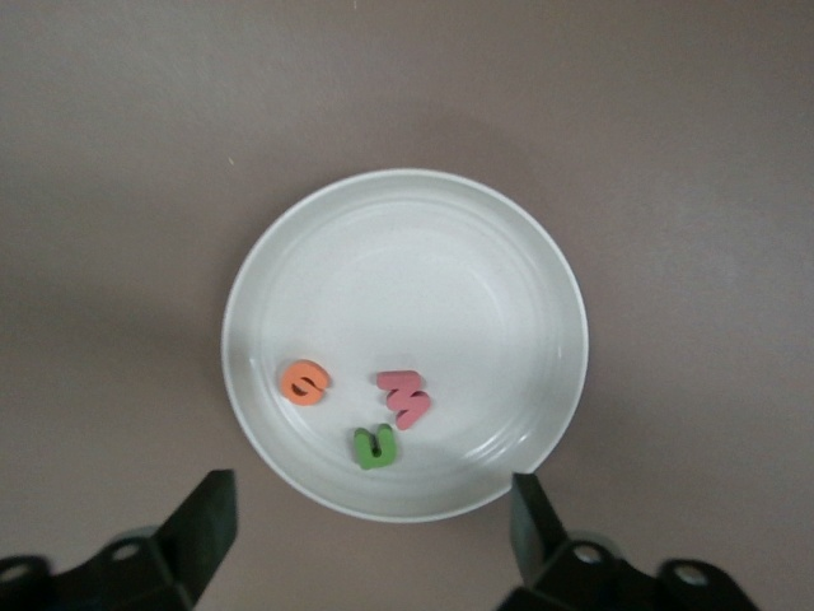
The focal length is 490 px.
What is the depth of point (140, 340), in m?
0.288
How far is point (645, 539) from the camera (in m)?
0.320
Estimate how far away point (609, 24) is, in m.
0.266
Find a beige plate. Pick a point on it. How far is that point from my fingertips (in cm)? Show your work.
Where the fingertips would meet: pixel (377, 486), depth ≈ 16.4 cm
Beige plate: pixel (421, 267), depth ≈ 27.7 cm
Forward = object depth - fingertip depth = 27.7 - 16.4 = 11.3 cm
Right of the fingertips ≈ 1.7 cm
Down from the fingertips ≈ -8.2 cm
Distance = √(forward² + right² + down²) = √(11.3² + 1.7² + (-8.2)²) = 14.1 cm
